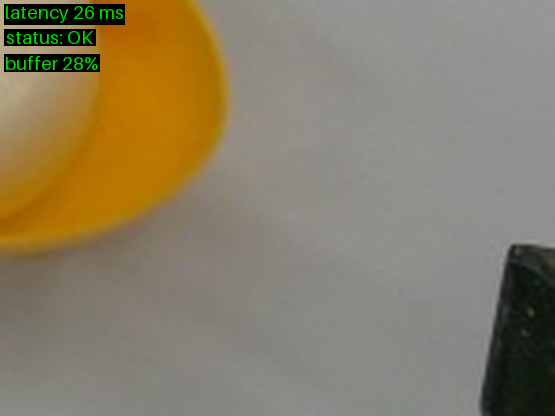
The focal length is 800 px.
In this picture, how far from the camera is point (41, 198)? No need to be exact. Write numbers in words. sixteen centimetres
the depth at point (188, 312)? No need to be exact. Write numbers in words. eighteen centimetres
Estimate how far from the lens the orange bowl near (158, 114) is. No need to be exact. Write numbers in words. seventeen centimetres
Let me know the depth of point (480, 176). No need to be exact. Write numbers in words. twenty centimetres
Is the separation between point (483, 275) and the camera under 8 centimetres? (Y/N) N
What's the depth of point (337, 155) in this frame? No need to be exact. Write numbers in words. twenty centimetres
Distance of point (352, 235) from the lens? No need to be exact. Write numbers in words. nineteen centimetres
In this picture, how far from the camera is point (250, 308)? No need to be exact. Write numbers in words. eighteen centimetres
